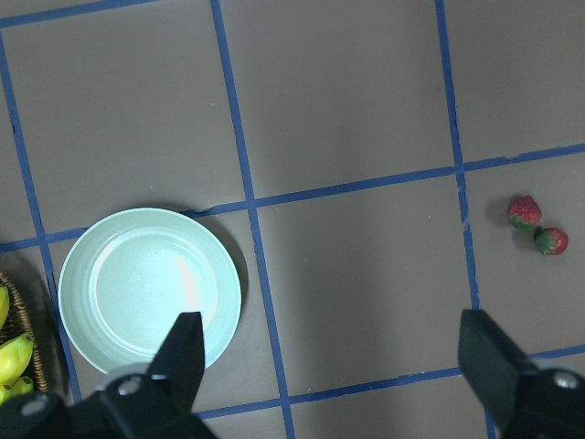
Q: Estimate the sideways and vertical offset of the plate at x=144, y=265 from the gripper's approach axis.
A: Left by 186 millimeters; down by 75 millimeters.
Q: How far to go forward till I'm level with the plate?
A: 290 millimeters.
